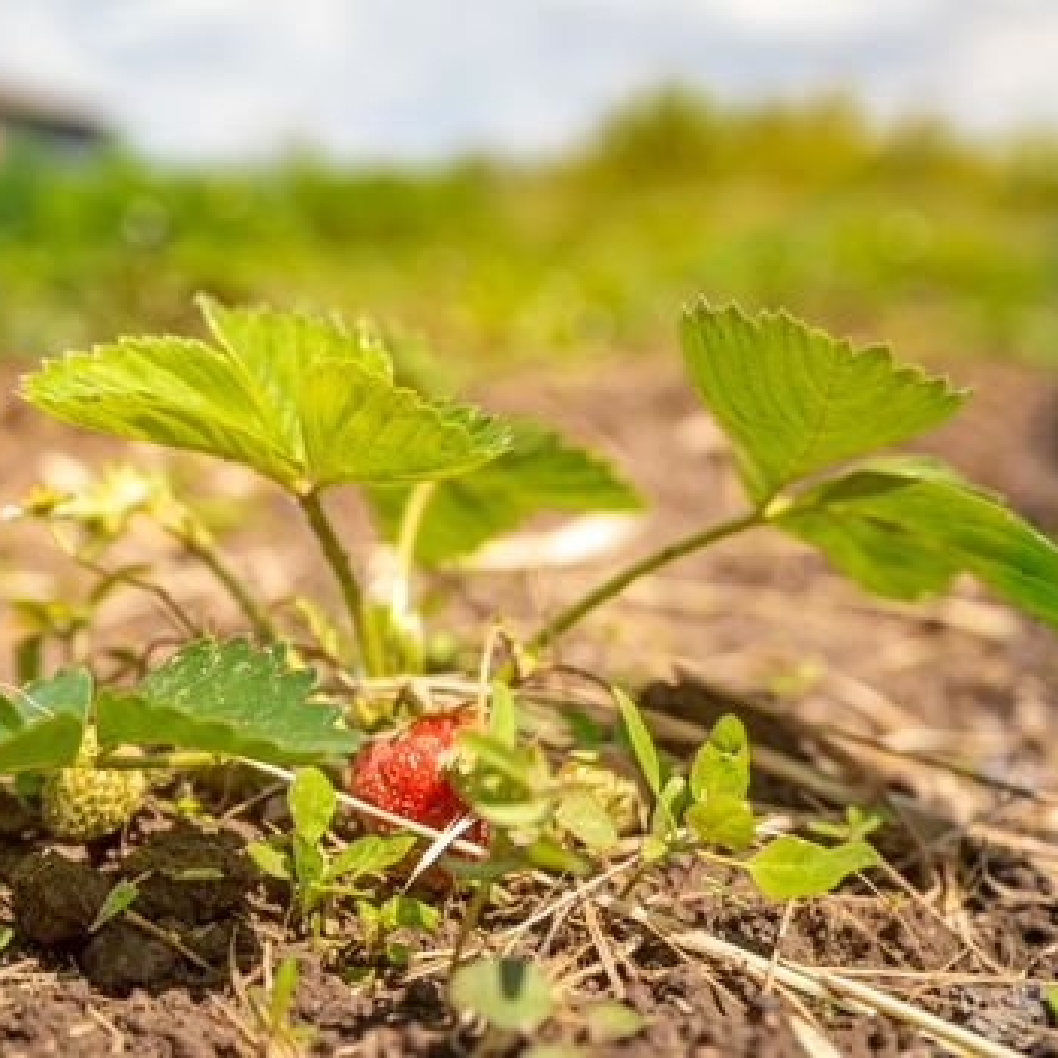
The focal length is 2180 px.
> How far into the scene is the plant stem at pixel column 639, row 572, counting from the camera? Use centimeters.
45.2 centimeters
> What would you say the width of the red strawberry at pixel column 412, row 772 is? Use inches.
1.1 inches
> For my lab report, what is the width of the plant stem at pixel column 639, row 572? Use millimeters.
3 millimeters
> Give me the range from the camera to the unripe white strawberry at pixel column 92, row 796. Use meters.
0.414 meters
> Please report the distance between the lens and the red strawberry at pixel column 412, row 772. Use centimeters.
40.4 centimeters
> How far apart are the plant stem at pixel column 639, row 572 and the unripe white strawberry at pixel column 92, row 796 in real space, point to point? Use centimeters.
12.3 centimeters
